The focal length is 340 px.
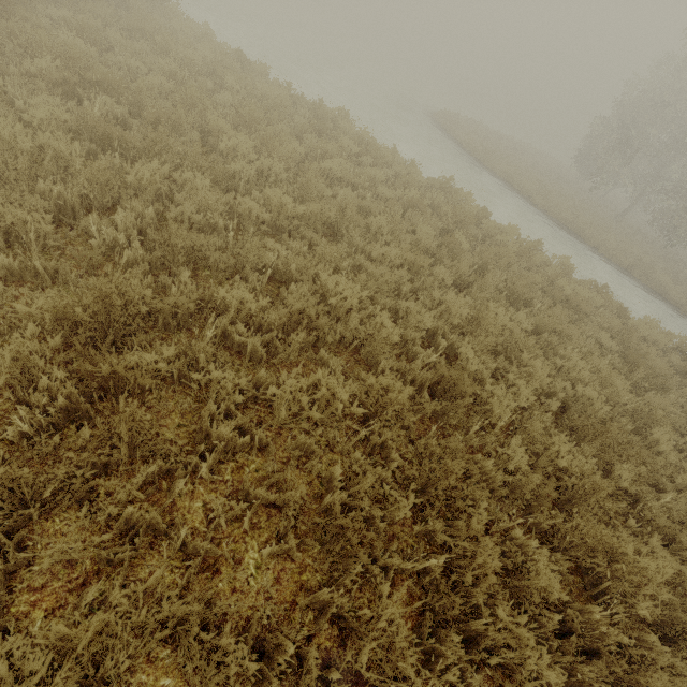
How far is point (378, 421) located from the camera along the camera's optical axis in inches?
147

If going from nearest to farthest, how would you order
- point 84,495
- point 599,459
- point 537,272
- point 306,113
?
point 84,495 < point 599,459 < point 537,272 < point 306,113

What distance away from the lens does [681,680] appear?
2887 millimetres

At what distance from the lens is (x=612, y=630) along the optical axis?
306 cm

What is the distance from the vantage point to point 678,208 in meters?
23.0

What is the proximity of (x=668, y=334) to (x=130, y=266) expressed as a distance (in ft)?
41.0

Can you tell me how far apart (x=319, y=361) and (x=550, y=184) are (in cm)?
2646

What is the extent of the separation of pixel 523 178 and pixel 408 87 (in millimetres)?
21304

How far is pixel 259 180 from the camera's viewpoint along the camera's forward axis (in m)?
6.44

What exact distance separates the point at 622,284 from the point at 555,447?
14581 mm

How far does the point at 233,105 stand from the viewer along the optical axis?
26.1 feet

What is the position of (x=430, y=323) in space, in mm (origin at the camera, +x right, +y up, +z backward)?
(1317, 299, -5172)

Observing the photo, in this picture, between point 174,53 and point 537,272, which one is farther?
point 537,272

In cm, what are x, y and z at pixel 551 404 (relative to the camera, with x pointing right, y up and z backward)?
(351, -103, -581)

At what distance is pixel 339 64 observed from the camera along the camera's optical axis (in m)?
23.8

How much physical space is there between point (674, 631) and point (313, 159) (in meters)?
9.78

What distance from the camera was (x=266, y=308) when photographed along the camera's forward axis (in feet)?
14.0

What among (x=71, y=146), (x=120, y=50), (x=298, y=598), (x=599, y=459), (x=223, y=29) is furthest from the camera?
(x=223, y=29)

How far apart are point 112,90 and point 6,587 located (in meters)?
7.33

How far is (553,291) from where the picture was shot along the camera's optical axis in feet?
28.1

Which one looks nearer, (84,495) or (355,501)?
(84,495)

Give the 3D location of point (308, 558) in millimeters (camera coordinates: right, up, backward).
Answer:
(-288, -1779, -2840)
